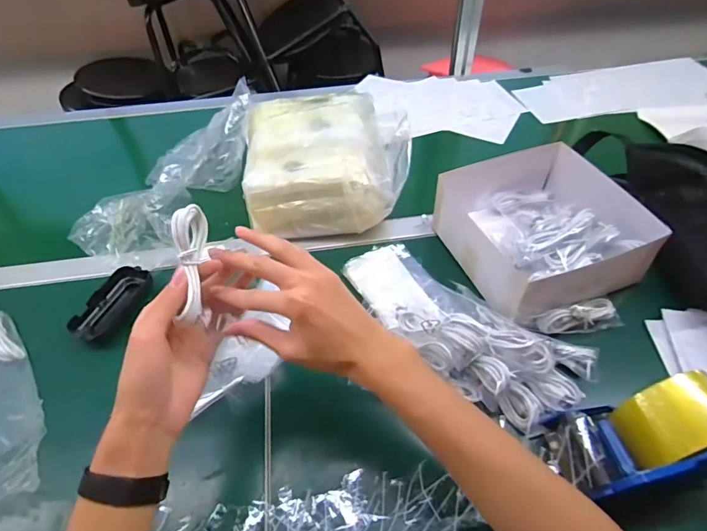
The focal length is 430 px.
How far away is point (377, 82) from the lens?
944mm

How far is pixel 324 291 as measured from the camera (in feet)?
1.181

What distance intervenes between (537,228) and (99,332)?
1.901 ft

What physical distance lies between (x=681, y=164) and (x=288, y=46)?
114.7 cm

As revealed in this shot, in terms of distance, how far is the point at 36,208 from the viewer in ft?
7.162

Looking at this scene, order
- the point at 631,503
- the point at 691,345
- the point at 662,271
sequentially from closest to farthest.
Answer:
the point at 631,503, the point at 691,345, the point at 662,271

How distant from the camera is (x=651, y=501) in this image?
409 mm

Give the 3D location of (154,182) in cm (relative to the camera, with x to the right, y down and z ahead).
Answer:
(-33.4, -13.9, 73.1)

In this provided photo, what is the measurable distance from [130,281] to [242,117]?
11.79 inches

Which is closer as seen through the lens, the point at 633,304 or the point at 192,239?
the point at 192,239

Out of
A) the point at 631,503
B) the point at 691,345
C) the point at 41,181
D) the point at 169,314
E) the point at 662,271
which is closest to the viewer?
the point at 169,314

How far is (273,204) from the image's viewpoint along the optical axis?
0.589m

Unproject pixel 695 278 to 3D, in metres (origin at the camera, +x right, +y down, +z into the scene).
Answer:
(0.416, 0.016, 0.521)

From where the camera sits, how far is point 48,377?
500mm

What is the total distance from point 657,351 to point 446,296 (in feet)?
0.822

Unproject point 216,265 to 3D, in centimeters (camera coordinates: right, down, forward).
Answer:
(-11.6, 0.0, 36.6)

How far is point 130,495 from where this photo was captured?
326 mm

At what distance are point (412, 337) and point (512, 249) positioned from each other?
182mm

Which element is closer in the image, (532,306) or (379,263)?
(532,306)

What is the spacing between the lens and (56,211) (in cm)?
221.3

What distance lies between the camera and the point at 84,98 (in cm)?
148.6

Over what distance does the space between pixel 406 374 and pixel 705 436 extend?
0.249m

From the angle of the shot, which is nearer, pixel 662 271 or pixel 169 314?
pixel 169 314
